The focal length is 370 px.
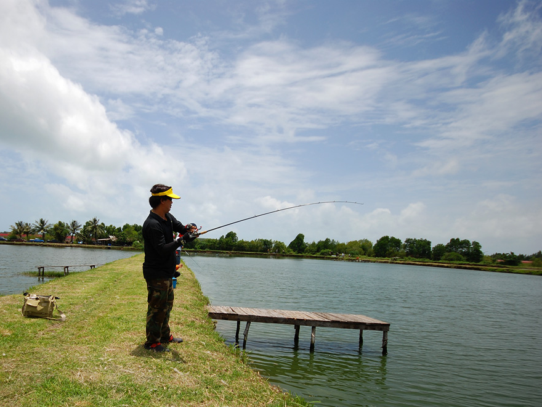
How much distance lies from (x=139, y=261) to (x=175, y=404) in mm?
33638

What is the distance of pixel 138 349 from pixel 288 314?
21.4 ft

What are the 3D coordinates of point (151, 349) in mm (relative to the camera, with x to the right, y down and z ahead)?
(-1940, 2388, 5942)

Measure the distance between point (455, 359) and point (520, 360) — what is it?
269cm

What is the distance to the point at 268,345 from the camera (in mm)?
11807

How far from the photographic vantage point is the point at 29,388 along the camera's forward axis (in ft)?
13.8

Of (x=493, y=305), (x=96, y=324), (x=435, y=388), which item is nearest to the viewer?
(x=96, y=324)

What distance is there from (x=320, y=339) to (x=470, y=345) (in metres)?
6.01

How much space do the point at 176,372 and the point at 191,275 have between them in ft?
63.3

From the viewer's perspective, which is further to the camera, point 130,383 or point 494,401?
point 494,401

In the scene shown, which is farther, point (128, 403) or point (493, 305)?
point (493, 305)

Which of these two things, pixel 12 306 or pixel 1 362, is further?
pixel 12 306

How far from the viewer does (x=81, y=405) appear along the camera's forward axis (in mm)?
3913

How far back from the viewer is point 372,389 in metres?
8.67

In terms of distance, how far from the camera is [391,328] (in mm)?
16009

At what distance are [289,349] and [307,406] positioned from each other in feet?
20.7

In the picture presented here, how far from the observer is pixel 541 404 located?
876 cm

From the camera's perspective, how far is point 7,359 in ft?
16.8

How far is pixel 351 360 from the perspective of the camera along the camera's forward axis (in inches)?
429

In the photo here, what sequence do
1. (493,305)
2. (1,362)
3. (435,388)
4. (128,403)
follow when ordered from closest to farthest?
(128,403)
(1,362)
(435,388)
(493,305)

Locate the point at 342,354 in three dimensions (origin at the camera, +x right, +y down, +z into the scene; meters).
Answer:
(2.22, 4.74, 11.40)

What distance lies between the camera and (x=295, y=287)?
3024 cm

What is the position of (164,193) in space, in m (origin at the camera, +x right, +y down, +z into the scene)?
(-1.75, -0.15, 6.02)
